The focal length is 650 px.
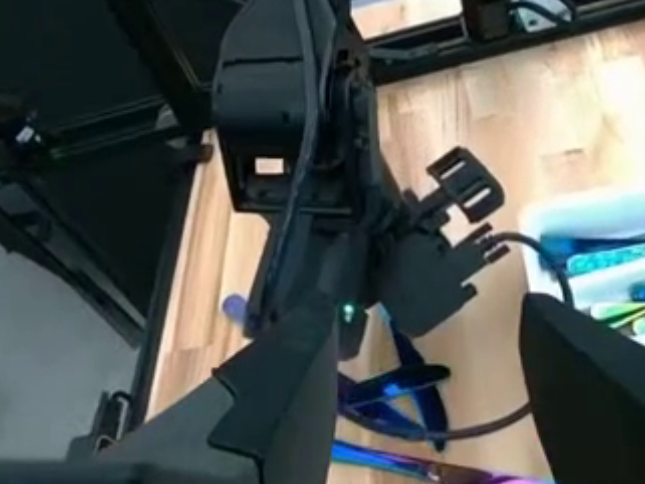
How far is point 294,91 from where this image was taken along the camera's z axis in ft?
0.989

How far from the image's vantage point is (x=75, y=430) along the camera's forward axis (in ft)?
5.420

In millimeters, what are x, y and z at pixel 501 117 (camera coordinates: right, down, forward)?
(182, -126, 643)

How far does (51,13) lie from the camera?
3.094 feet

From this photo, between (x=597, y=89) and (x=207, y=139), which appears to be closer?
(x=597, y=89)

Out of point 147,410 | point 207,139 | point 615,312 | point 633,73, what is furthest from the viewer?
point 207,139

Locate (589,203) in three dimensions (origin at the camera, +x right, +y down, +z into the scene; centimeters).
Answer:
(20.7, -3.0, 48.9)

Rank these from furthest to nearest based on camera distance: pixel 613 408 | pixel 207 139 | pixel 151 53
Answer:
pixel 207 139, pixel 151 53, pixel 613 408

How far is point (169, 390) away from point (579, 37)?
54.8 centimetres

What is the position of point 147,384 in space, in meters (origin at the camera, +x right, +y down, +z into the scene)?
(-0.148, 0.121, 0.575)

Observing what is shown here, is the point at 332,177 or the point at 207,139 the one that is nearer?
the point at 332,177

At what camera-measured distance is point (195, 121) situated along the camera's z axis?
0.783 m

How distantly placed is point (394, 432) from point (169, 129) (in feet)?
1.580

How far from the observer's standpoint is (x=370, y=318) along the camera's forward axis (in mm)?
542

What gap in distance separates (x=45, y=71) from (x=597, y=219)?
82.2cm

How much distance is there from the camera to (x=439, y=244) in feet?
1.339

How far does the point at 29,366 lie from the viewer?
6.069ft

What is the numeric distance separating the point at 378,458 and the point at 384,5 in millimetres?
604

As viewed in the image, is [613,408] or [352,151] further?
[352,151]

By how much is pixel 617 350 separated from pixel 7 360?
6.717 feet

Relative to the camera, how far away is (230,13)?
0.673m

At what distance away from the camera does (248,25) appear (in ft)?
1.047

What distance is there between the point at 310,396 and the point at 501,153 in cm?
56.7
